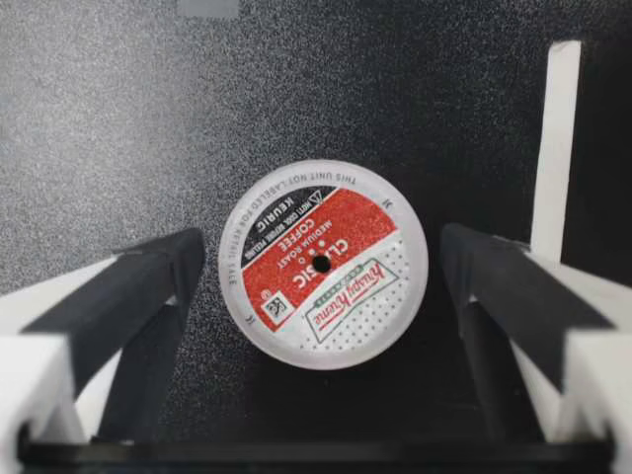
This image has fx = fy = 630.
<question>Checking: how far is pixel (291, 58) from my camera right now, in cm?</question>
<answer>~18.7 cm.</answer>
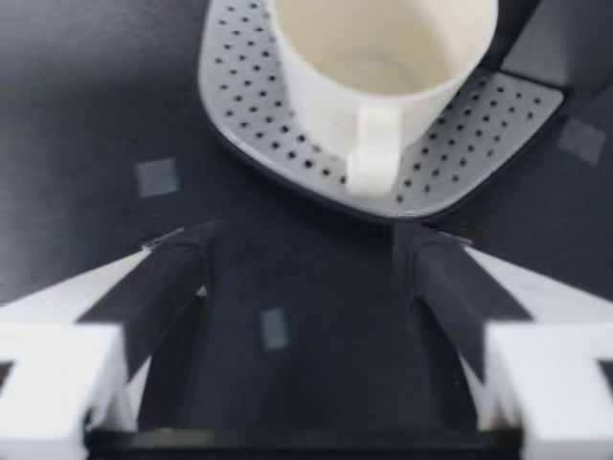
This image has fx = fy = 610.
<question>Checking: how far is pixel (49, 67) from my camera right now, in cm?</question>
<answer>~33.4 cm.</answer>
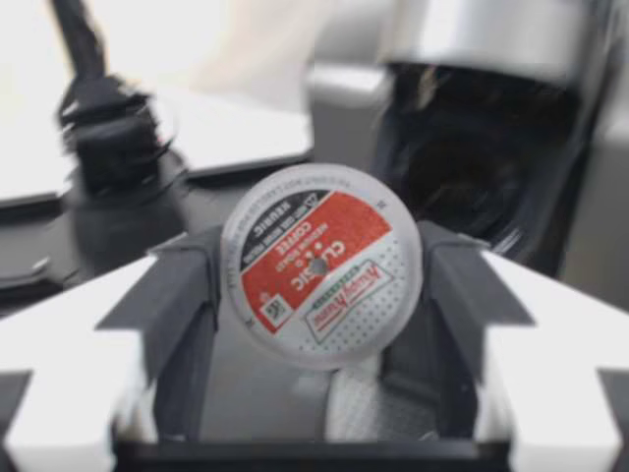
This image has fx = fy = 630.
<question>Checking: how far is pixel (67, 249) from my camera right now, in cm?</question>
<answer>~68.7 cm.</answer>
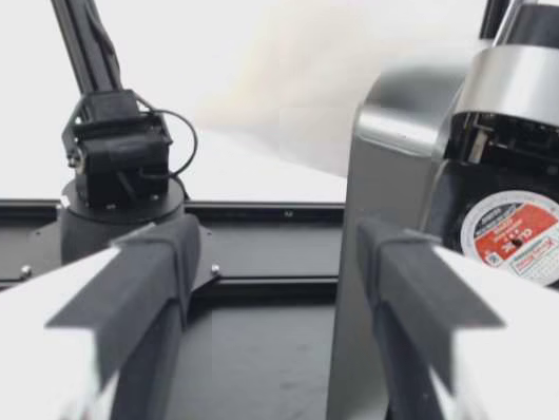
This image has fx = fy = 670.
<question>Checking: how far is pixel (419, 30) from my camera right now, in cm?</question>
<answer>~92.7 cm.</answer>
